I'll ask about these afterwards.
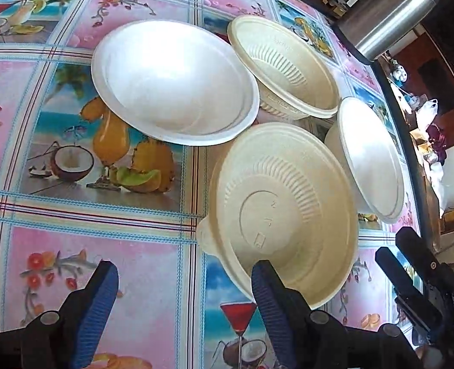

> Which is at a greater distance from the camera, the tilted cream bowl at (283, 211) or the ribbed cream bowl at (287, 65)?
The ribbed cream bowl.
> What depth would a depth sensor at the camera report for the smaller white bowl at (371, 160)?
Around 0.322 metres.
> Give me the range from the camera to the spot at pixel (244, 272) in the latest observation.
Around 0.156 metres.
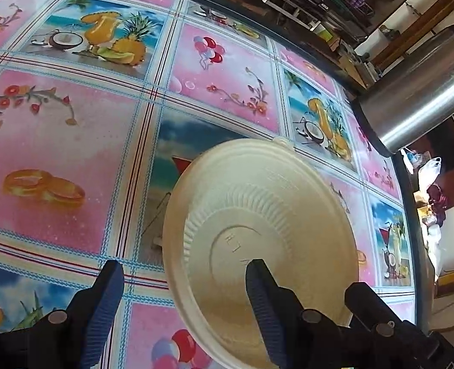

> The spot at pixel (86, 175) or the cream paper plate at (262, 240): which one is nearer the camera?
The spot at pixel (86, 175).
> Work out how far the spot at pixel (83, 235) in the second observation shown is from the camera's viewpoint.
Around 0.134 metres.
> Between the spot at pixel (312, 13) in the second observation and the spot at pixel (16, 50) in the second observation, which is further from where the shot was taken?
The spot at pixel (312, 13) in the second observation.
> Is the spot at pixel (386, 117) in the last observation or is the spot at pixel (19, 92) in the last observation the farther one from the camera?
The spot at pixel (386, 117) in the last observation.
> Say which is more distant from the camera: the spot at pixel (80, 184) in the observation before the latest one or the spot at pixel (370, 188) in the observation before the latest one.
The spot at pixel (370, 188) in the observation before the latest one.
